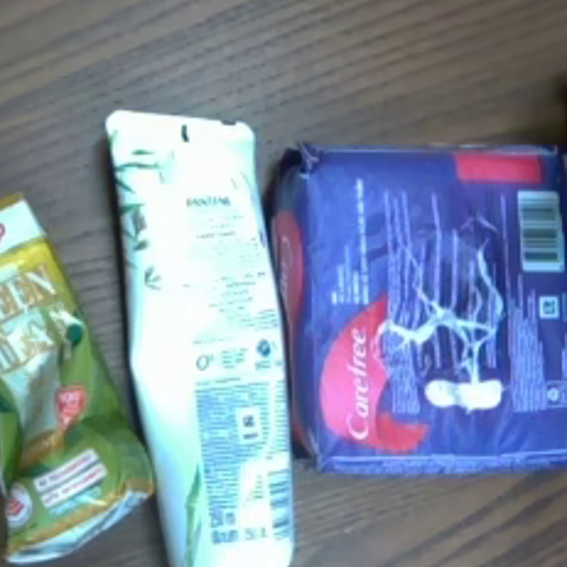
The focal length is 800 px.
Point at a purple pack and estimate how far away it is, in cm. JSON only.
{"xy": [423, 231], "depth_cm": 31.3}
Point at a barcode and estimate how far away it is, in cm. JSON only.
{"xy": [538, 202], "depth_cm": 32.1}
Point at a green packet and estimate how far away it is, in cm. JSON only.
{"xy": [74, 474], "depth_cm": 28.0}
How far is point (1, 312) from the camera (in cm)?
30.0
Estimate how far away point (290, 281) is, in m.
0.32
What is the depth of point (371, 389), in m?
0.30
